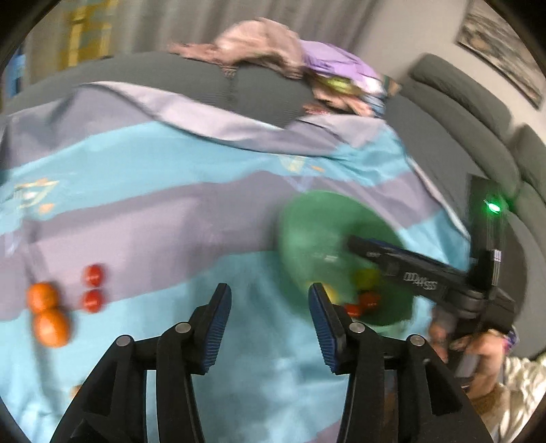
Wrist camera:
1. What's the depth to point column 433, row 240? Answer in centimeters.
48.1
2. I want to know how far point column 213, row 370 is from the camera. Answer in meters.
0.175
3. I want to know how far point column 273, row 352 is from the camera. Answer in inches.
7.5
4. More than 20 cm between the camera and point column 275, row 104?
yes
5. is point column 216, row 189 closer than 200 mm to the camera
no
